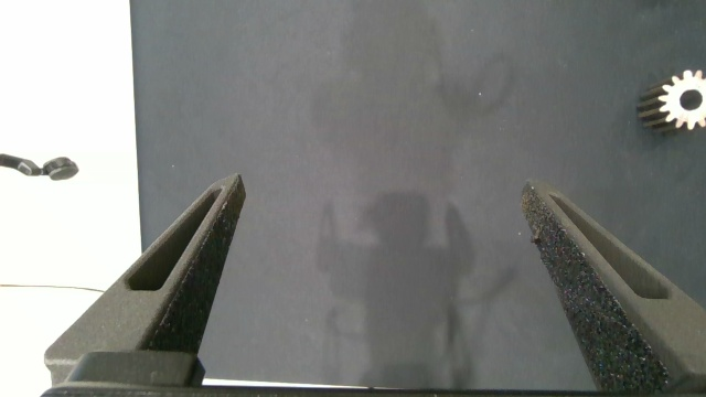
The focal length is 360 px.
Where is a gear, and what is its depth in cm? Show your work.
Pixel: (673, 104)
Opposite edges: (671, 78), (671, 130)
Span in pixels = 130 - 78 = 52 px
Physical span ≈ 3.8 cm
Depth = focal length * physical span / span in pixels = 360 * 3.8 / 52 = 26.3 cm
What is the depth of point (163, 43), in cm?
33.3
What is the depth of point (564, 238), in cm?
9.7
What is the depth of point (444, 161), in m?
0.306
